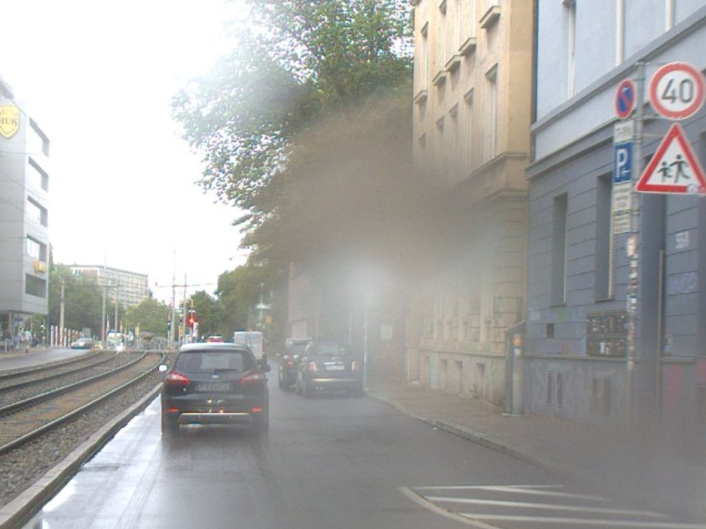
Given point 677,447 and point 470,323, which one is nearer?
point 677,447

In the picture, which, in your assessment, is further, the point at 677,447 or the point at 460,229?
the point at 460,229

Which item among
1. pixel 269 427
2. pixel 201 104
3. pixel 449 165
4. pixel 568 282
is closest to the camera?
pixel 269 427

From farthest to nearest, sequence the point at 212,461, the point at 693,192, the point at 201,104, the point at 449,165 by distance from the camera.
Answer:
the point at 201,104 → the point at 449,165 → the point at 212,461 → the point at 693,192

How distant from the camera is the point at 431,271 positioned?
40.6 metres

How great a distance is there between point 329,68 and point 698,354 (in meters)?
38.8

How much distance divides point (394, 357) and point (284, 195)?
7.19m

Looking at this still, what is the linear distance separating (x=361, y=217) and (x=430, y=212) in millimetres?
4824

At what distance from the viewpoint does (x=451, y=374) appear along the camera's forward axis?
36.0 metres

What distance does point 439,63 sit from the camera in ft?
132

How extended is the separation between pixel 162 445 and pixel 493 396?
1128cm

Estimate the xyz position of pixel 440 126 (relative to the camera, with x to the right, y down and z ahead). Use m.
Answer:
(2.53, -3.83, 40.00)

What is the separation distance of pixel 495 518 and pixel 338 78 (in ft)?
146

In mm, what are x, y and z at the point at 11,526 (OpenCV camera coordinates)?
(-2865, 2091, 11079)

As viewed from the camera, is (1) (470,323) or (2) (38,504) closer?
(2) (38,504)

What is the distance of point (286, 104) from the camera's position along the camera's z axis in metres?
54.5

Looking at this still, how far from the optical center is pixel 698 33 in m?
18.5

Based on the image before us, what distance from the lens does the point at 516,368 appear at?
86.2 feet

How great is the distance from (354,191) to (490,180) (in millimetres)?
14214

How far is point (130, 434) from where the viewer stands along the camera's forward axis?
21.7 meters

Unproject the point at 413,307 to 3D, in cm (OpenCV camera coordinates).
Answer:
(193, 133, 4384)

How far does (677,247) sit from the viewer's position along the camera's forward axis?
1870cm

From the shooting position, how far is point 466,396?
105ft
